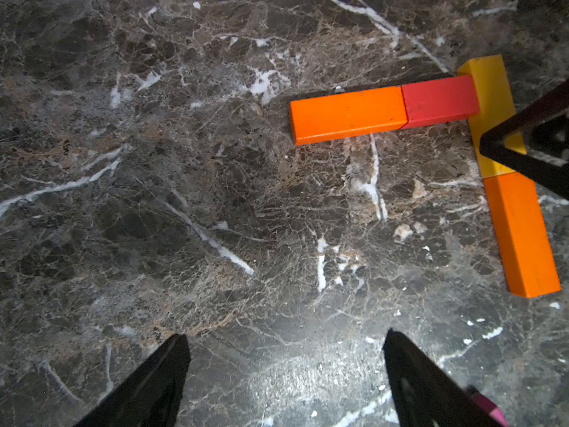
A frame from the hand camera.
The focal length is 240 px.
the spot at pixel (105, 154) depth value: 18.4 cm
stem orange bar position in the image: (520, 236)
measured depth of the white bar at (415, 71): no white bar visible
